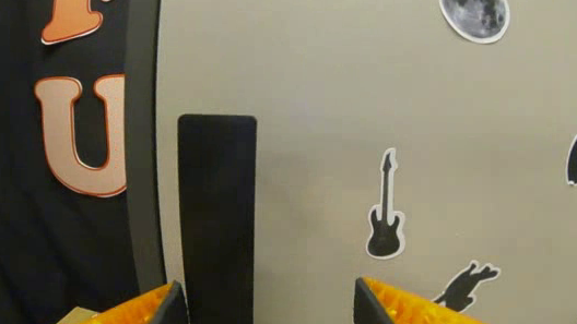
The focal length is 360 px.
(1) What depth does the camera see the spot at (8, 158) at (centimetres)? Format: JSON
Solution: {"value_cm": 62.8}
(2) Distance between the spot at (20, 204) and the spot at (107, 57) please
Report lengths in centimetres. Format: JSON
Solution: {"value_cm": 43.8}
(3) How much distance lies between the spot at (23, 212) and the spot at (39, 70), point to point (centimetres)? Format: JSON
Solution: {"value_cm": 37.0}
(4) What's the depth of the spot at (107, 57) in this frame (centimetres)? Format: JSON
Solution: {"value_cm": 59.8}
